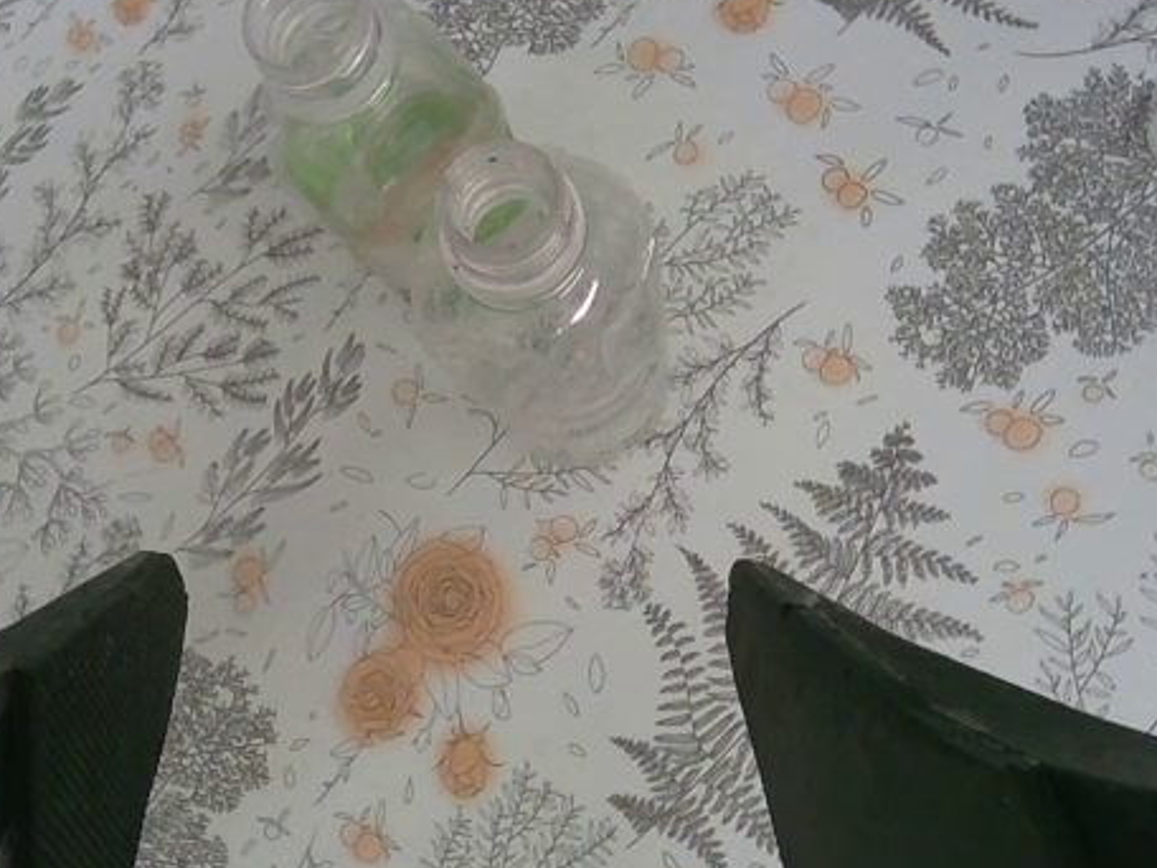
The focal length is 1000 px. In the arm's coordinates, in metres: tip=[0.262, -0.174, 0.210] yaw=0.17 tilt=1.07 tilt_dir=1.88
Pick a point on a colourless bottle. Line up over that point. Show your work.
Colourless bottle: pixel (376, 100)
Going straight down, the gripper lands at: (602, 613)
Gap right in the image ≈ -0.036 m
Gap up in the image ≈ 0.118 m
Image right, in the arm's axes = (cos(yaw), sin(yaw)) = (cos(0.17), sin(0.17)) = (0.986, 0.169)
Image up, in the arm's axes = (-sin(yaw), cos(yaw)) = (-0.169, 0.986)
Move = gap right × image right + gap up × image up = -0.036 × (0.986, 0.169) + 0.118 × (-0.169, 0.986) = (-0.055, 0.110) m
Target = tip + move = (0.262, -0.174) + (-0.055, 0.110) = (0.207, -0.064) m
Distance to move = √((-0.055)² + 0.110²) = 0.123 m
Lined up to begin with (within 0.02 m)? 0.123 ≥ 0.02, so no
